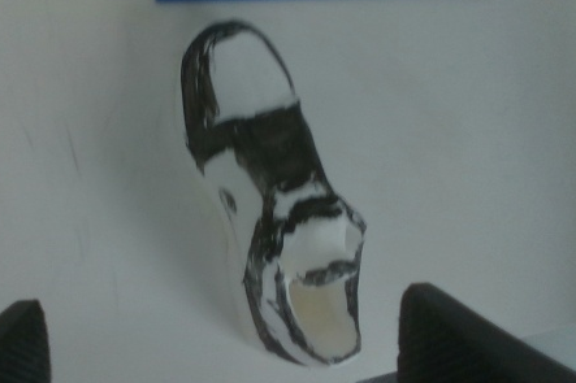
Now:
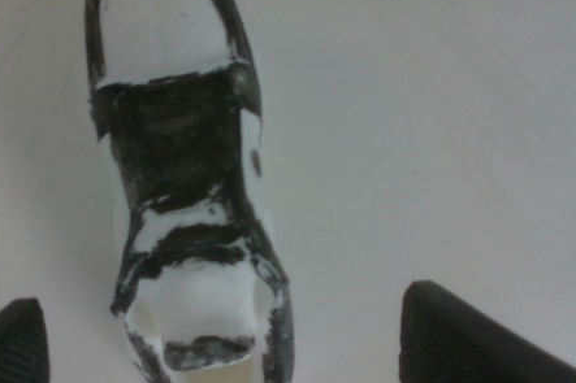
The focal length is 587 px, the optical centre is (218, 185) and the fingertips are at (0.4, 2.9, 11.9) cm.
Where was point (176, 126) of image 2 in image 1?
[278, 140]
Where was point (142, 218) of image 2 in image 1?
[274, 198]
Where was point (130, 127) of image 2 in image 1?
[250, 144]
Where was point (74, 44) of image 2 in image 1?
[162, 101]
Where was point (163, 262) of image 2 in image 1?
[295, 222]
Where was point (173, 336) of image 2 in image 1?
[311, 266]
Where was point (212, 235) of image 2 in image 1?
[321, 201]
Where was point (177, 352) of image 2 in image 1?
[319, 274]
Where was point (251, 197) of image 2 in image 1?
[329, 179]
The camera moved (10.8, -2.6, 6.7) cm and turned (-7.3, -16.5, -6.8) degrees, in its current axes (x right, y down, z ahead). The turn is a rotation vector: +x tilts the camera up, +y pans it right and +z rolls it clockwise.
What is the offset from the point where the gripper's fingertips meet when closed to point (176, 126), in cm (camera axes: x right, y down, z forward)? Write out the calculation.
In image 1: (278, 140)
Lens distortion: small
Without the rotation = (278, 140) rotated by (7.3, 16.5, 6.8) degrees = (472, 76)
Shift in x = 472 - 176 = 296 px
Pixels from centre = 472 - 218 = 254 px
Depth = (focal length * move right - pixels from centre * move ahead) / shift = (587 * 10.8 - 254 * 6.7) / 296 = (6339.6 - 1701.8) / 296 = 4637.8 / 296 = 15.7 cm
Right of the camera = (x - centre x) * depth / focal length = (176 - 218) * 15.7 / 587 = -1.1 cm
Down from the camera = (y - centre y) * depth / focal length = (126 - 185) * 15.7 / 587 = -1.6 cm
Offset = (right, down, depth) - fingertips = (-1.1, -1.6, 15.7) - (0.4, 2.9, 11.9) = (-1.5, -4.5, 3.8) cm
Is that point where the fingertips would close? no
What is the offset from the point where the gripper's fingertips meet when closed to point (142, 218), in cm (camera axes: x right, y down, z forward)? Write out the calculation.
In image 1: (274, 198)
Lens distortion: small
Without the rotation = (274, 198) rotated by (7.3, 16.5, 6.8) degrees = (458, 139)
Shift in x = 458 - 142 = 316 px
Pixels from centre = 458 - 218 = 240 px
Depth = (focal length * move right - pixels from centre * move ahead) / shift = (587 * 10.8 - 240 * 6.7) / 316 = (6339.6 - 1608) / 316 = 4731.6 / 316 = 15.0 cm
Right of the camera = (x - centre x) * depth / focal length = (142 - 218) * 15.0 / 587 = -1.9 cm
Down from the camera = (y - centre y) * depth / focal length = (218 - 185) * 15.0 / 587 = 0.8 cm
Offset = (right, down, depth) - fingertips = (-1.9, 0.8, 15.0) - (0.4, 2.9, 11.9) = (-2.3, -2.1, 3.1) cm
Is that point where the fingertips would close? no
